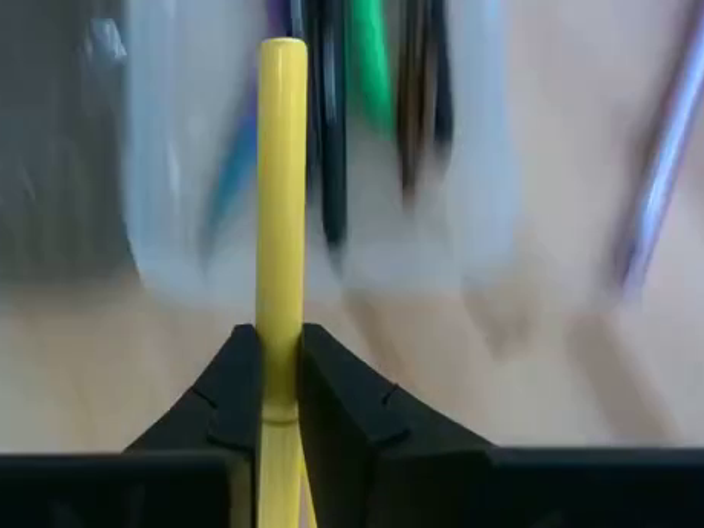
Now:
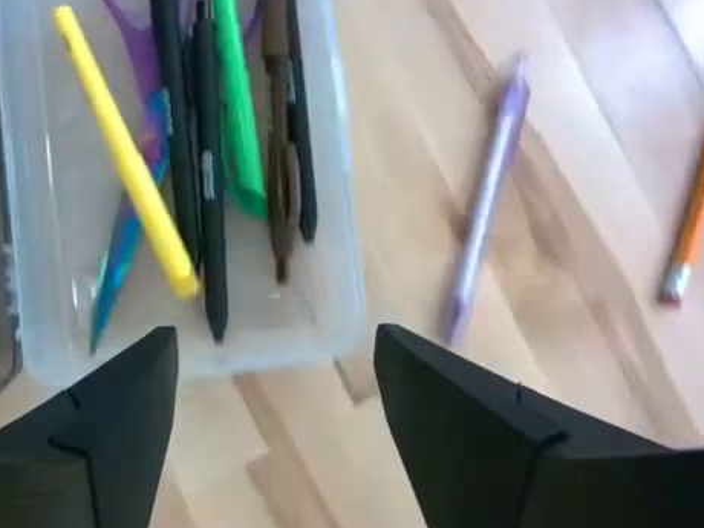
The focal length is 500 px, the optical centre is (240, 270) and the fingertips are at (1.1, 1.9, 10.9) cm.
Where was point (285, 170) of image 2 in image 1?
[418, 74]
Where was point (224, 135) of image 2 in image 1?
[348, 33]
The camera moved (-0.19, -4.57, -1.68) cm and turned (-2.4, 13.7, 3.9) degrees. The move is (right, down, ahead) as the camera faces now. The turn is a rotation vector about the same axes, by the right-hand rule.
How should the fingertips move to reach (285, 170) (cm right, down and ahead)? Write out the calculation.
Same point in image 1: (418, 74)
Lens distortion: small
Corrected for the turn = (418, 74) rotated by (2.4, -13.7, -3.9) degrees = (280, 53)
Disparity in y = 53 - 170 = -117 px
Pixels from centre = 53 - 270 = -217 px
Depth = (focal length × move down - pixels from centre × move ahead) / disparity = (500 × (-4.57) - (-217) × (-1.68)) / (-117) = (-2285 - 364.56) / (-117) = -2649.56 / (-117) = 22.6 cm
Right of the camera = (x - centre x) × depth / focal length = (285 - 240) × 22.6 / 500 = 2.0 cm
Down from the camera = (y - centre y) × depth / focal length = (170 - 270) × 22.6 / 500 = -4.5 cm
Offset = (right, down, depth) - fingertips = (2.0, -4.5, 22.6) - (1.1, 1.9, 10.9) = (0.9, -6.4, 11.7) cm
Between the fingers? no
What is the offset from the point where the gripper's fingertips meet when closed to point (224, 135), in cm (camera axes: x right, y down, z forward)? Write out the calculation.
Same point in image 1: (348, 33)
Lens distortion: small
Corrected for the turn = (348, 33) rotated by (2.4, -13.7, -3.9) degrees = (211, 9)
Disparity in y = 9 - 135 = -126 px
Pixels from centre = 9 - 270 = -261 px
Depth = (focal length × move down - pixels from centre × move ahead) / disparity = (500 × (-4.57) - (-261) × (-1.68)) / (-126) = (-2285 - 438.48) / (-126) = -2723.48 / (-126) = 21.6 cm
Right of the camera = (x - centre x) × depth / focal length = (224 - 240) × 21.6 / 500 = -0.7 cm
Down from the camera = (y - centre y) × depth / focal length = (135 - 270) × 21.6 / 500 = -5.8 cm
Offset = (right, down, depth) - fingertips = (-0.7, -5.8, 21.6) - (1.1, 1.9, 10.9) = (-1.8, -7.7, 10.7) cm
Between the fingers? no
